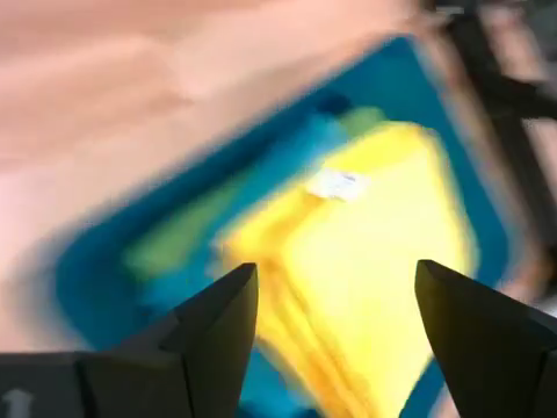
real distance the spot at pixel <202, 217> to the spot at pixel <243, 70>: 11 centimetres
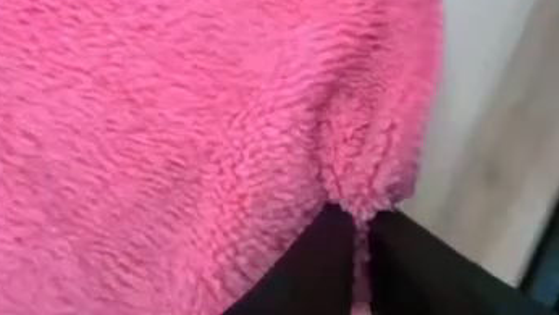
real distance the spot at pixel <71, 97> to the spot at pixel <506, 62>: 9 centimetres
